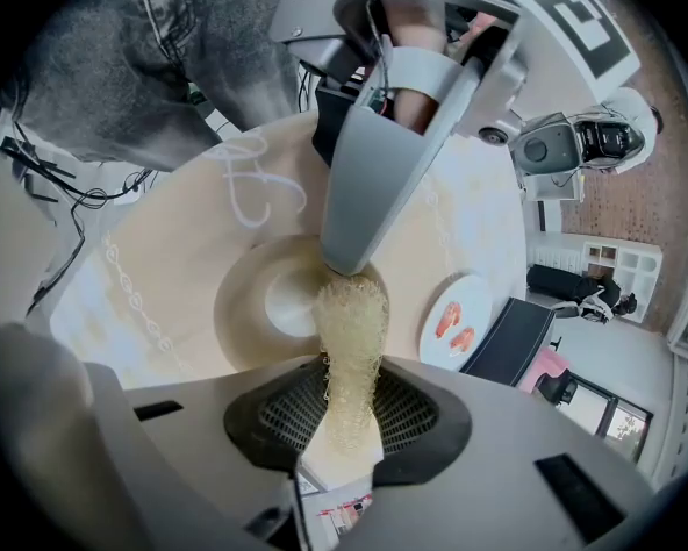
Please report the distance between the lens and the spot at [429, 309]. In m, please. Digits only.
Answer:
0.206
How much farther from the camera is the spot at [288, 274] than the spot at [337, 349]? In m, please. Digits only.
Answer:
0.057
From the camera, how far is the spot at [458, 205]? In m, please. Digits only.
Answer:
0.189
